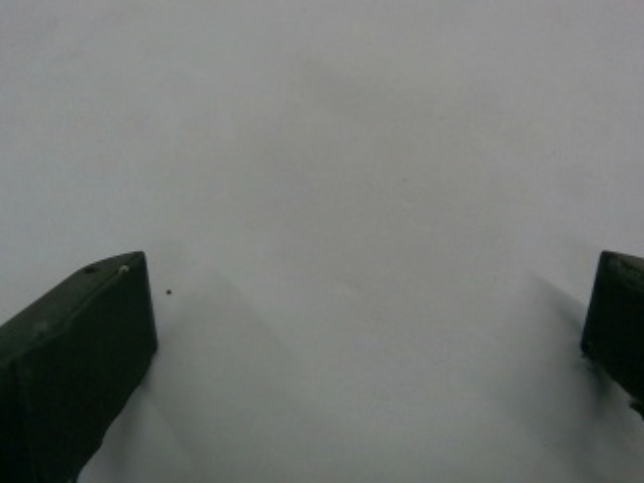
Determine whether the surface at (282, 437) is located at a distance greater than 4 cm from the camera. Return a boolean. true
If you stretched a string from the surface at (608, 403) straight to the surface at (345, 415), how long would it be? 5.5 cm
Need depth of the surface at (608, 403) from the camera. 8.9 cm
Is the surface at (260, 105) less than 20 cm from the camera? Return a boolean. true
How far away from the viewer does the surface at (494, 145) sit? 11.8 cm
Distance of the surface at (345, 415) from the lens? 9.0 cm
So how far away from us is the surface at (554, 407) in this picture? 8.9 cm
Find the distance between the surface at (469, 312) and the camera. 9.8 cm
